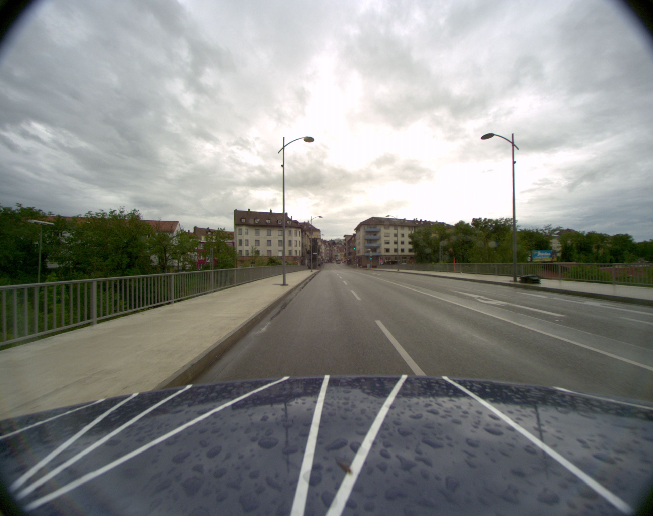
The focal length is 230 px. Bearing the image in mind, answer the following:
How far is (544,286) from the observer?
11.4 metres

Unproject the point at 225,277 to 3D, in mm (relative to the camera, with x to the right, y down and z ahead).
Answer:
(-4895, 813, 10985)

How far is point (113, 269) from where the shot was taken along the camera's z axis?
3826 centimetres

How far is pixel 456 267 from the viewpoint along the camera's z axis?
23.8 m

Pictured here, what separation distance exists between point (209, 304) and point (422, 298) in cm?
796

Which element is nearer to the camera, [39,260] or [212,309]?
[212,309]

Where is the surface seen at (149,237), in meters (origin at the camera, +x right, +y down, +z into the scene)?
(-37.50, -4.80, 48.30)

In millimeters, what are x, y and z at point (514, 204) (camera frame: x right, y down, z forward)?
(10688, -3231, 13154)

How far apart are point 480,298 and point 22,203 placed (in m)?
59.3

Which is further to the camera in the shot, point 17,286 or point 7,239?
point 7,239

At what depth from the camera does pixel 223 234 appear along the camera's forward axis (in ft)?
186

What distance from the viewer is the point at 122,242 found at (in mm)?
37766

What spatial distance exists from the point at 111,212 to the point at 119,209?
199 centimetres

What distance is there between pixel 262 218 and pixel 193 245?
80.0 ft

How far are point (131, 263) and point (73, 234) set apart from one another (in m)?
16.4

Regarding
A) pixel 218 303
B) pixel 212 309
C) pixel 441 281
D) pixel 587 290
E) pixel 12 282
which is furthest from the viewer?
pixel 12 282

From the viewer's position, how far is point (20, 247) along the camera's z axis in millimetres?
33860

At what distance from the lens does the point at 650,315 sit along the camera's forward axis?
6283 mm

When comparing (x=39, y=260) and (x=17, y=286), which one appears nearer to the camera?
(x=17, y=286)

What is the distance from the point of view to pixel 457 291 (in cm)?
1095

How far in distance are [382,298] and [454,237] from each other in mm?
79522

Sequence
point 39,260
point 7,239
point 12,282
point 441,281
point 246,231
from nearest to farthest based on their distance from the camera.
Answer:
point 441,281 < point 12,282 < point 7,239 < point 39,260 < point 246,231

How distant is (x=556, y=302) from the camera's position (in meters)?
8.15
